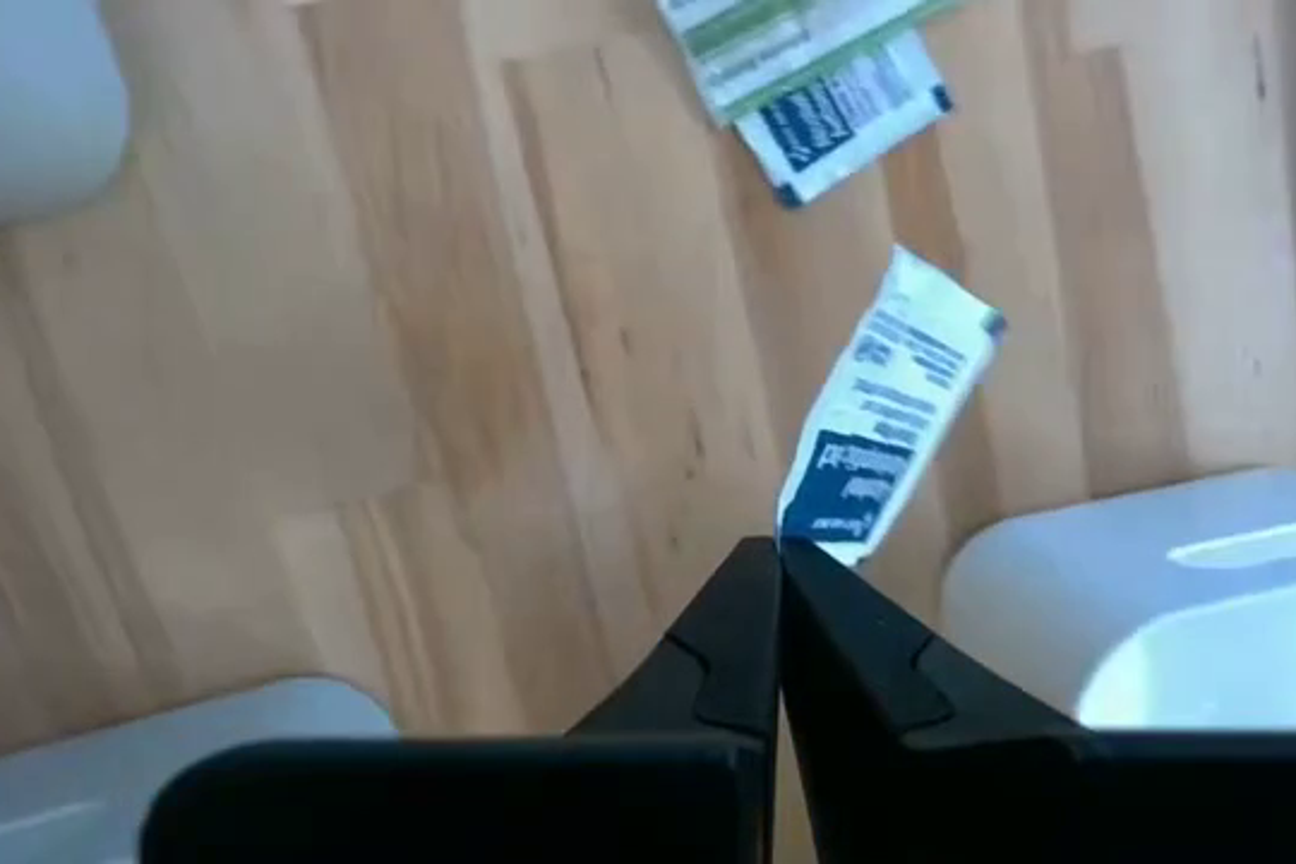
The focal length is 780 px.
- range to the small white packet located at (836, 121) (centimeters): 21
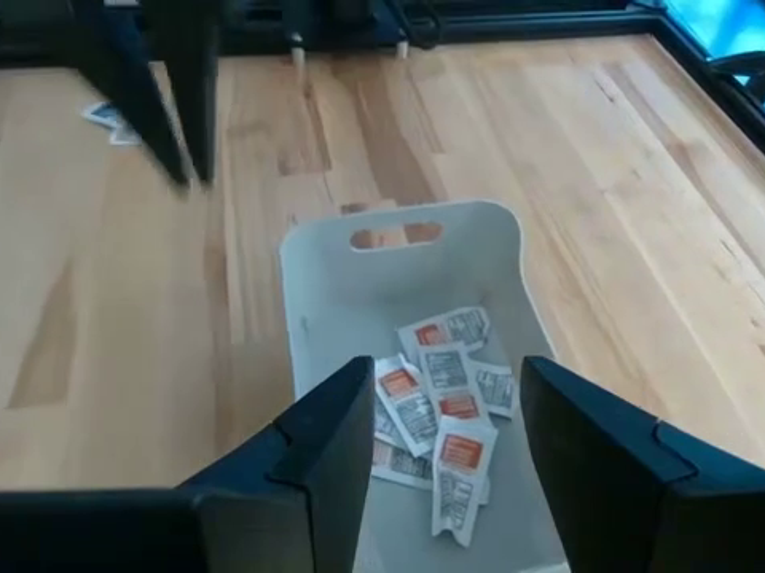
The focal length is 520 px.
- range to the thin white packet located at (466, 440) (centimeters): 30
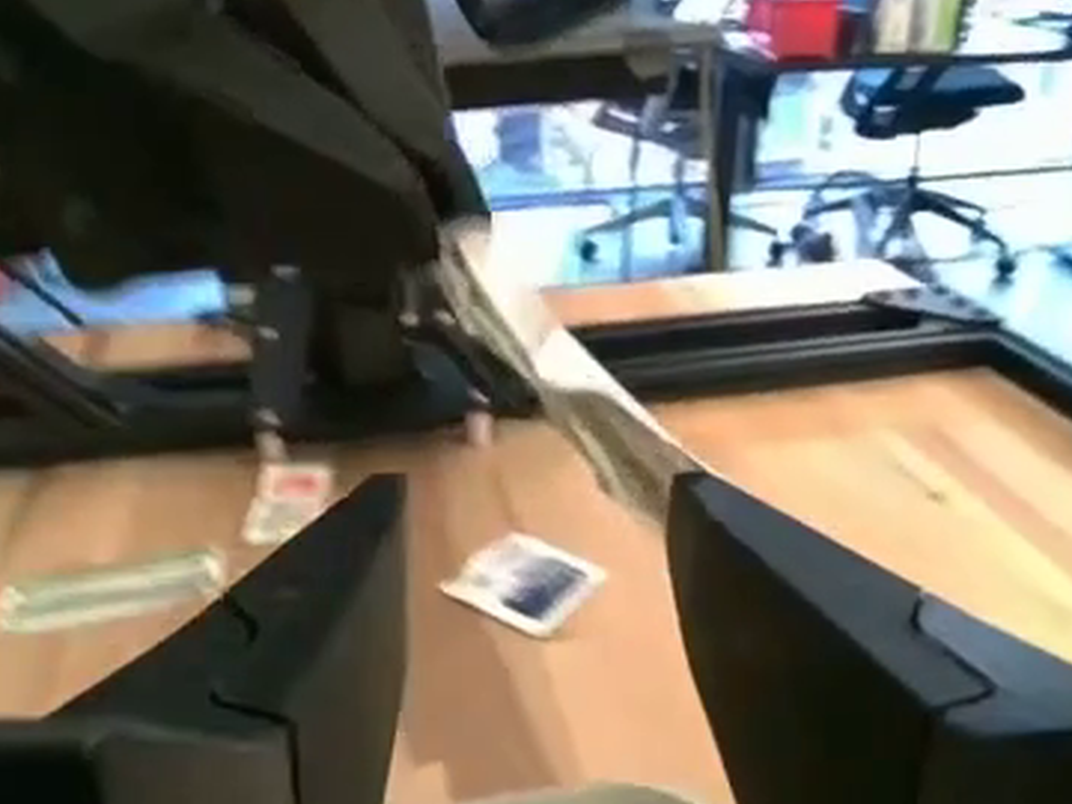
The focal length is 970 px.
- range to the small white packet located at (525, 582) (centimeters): 40
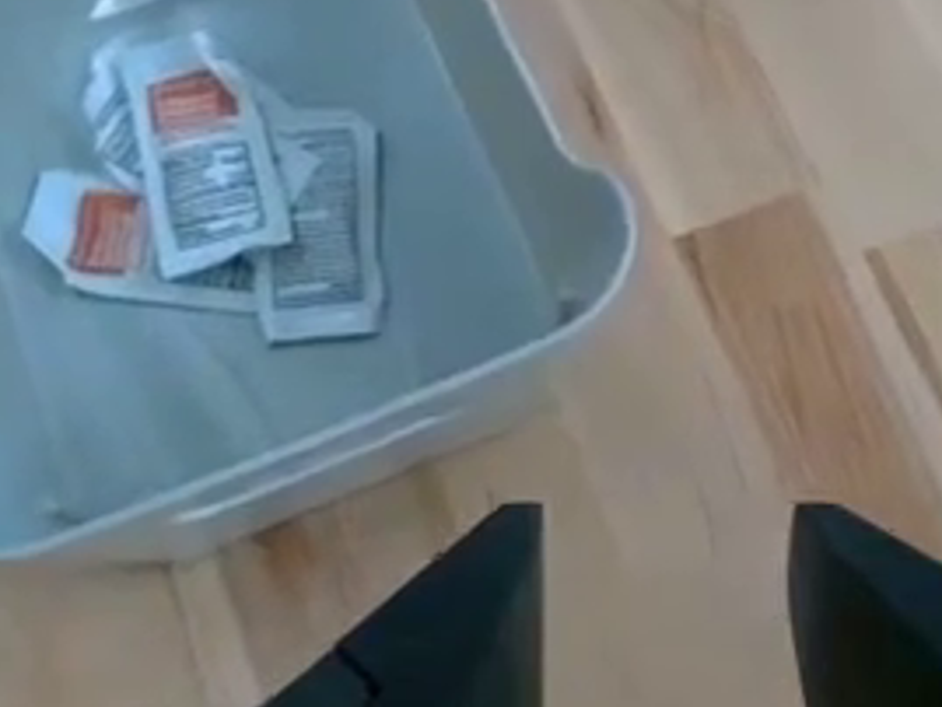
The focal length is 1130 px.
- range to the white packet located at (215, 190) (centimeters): 28
